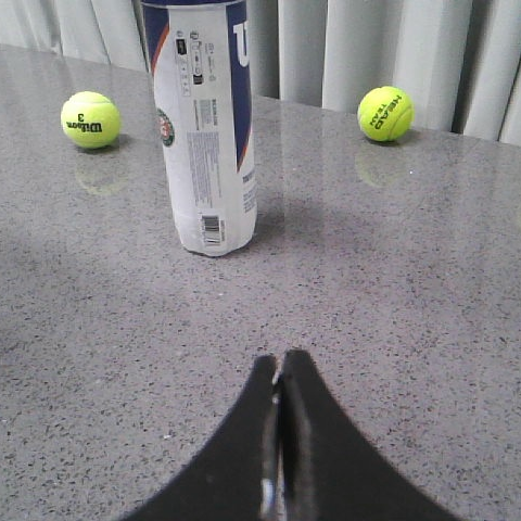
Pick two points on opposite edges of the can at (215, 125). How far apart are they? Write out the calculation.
Actual size ≈ 7.0 cm
Opposite edges: (159, 129), (250, 124)
Apparent size = √((250 − 159)² + (129 − 124)²) = 91 px
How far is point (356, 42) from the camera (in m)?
0.723
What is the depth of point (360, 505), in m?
0.062
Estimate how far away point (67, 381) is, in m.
0.355
